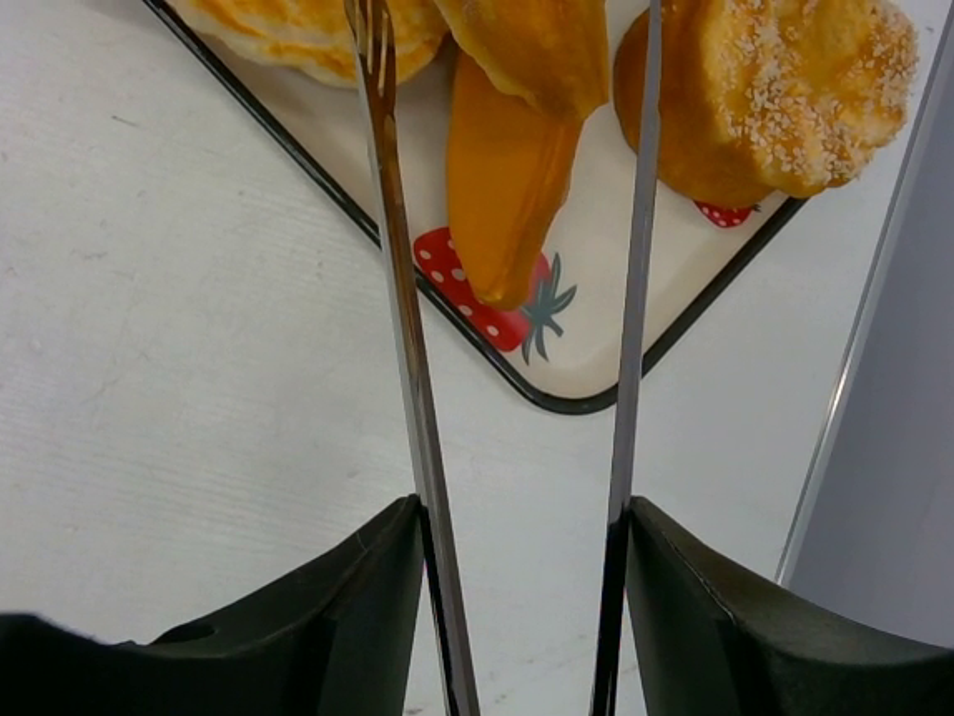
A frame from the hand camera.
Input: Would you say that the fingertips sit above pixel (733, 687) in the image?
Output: yes
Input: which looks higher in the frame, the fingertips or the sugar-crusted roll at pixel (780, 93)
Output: the sugar-crusted roll at pixel (780, 93)
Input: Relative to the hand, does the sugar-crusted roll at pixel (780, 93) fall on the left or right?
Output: right
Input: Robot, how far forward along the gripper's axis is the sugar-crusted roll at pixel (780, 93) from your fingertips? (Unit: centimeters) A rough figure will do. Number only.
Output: 19
